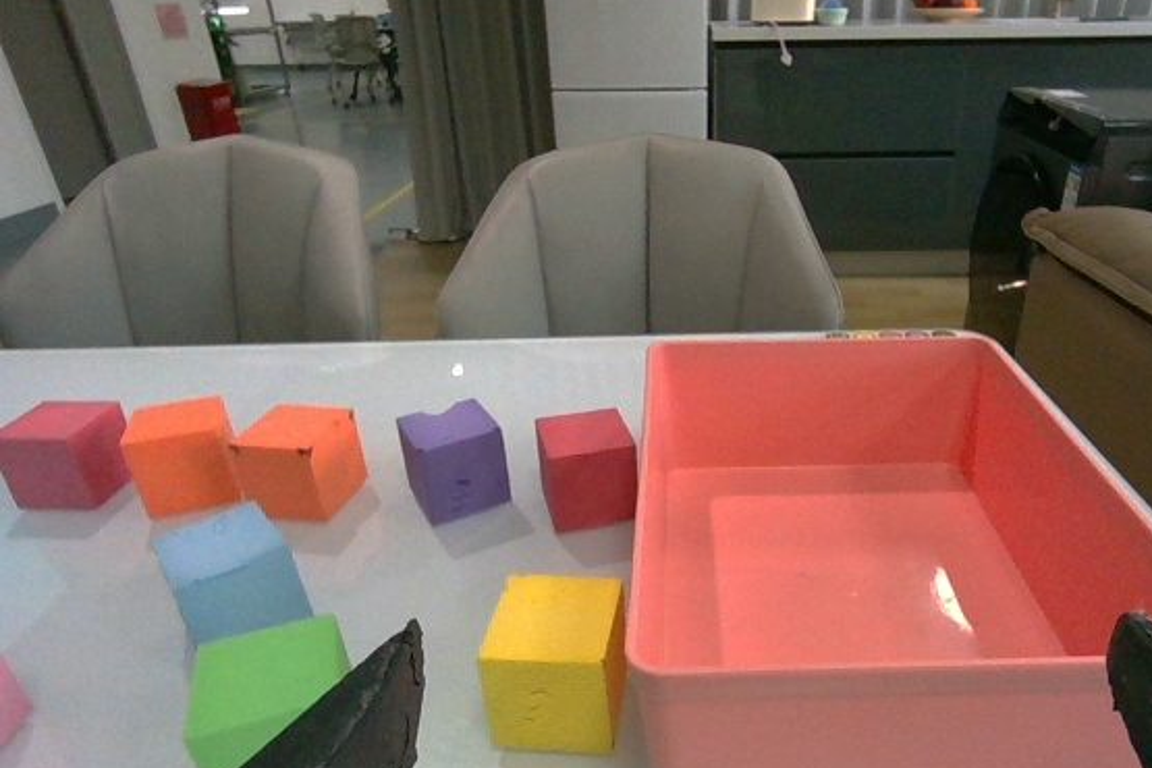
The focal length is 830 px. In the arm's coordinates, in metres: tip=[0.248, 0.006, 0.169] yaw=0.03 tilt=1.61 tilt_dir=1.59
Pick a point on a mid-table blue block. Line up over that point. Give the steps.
Mid-table blue block: pixel (229, 565)
Spot straight below the gripper: below the image
Offset right in the image ≈ -0.245 m
Offset up in the image ≈ 0.282 m
Image right, in the arm's axes = (cos(yaw), sin(yaw)) = (cos(0.03), sin(0.03)) = (1.000, 0.030)
Image up, in the arm's axes = (-sin(yaw), cos(yaw)) = (-0.030, 1.000)
Move = offset right × image right + offset up × image up = -0.245 × (1.000, 0.030) + 0.282 × (-0.030, 1.000) = (-0.253, 0.275) m
New position = tip + move = (0.248, 0.006) + (-0.253, 0.275) = (-0.005, 0.281) m
Length of the move = √((-0.253)² + 0.275²) = 0.374 m
Lined up before moving (within 0.02 m)? 0.374 ≥ 0.02, so no
